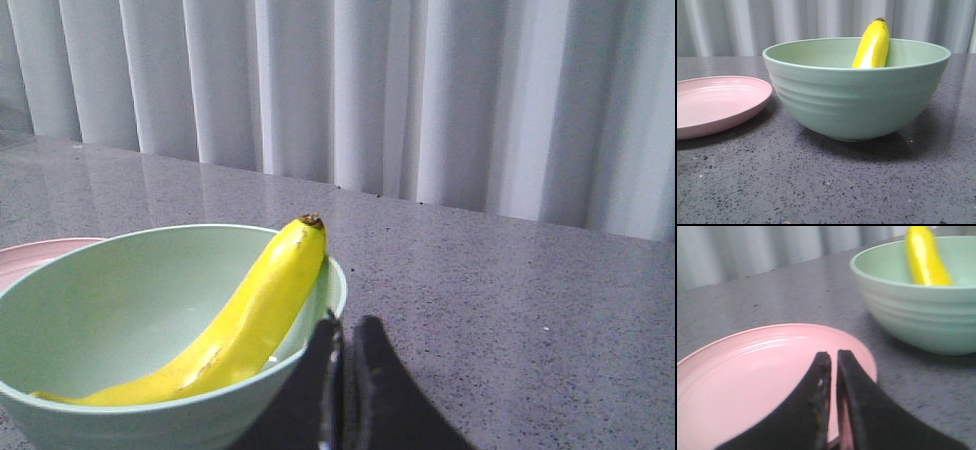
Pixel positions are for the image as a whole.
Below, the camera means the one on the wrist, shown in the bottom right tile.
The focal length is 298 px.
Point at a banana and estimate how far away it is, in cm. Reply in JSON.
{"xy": [924, 256], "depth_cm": 37.1}
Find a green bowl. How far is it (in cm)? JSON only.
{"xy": [940, 307], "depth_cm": 23.8}
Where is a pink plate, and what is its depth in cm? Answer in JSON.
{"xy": [729, 380], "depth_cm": 30.1}
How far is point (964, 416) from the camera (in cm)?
23.7
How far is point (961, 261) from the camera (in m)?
0.39
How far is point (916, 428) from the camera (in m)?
0.06
